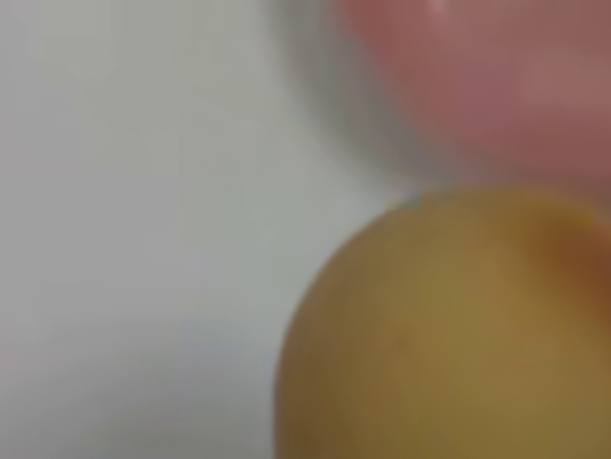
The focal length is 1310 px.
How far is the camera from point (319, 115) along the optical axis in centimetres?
26.5

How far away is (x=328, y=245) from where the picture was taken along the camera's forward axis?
0.266 metres

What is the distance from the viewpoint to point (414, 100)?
25.5 cm

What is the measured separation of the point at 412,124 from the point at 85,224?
71mm

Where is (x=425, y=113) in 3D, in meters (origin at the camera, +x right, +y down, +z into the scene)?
(0.023, -0.022, 0.254)

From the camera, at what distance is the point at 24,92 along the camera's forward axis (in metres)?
0.280

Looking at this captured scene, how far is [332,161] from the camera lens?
26.5 cm

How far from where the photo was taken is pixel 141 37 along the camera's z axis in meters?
0.273

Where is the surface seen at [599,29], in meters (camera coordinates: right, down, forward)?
(0.055, -0.038, 0.246)

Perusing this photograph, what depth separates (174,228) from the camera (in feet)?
0.900

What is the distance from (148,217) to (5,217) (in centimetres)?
3.0

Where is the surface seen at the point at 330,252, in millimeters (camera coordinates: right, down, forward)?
(5, 5, 266)

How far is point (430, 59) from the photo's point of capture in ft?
0.826

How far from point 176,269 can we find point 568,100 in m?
0.087

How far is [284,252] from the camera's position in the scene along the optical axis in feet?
0.882

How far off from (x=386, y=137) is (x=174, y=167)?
4.4 cm
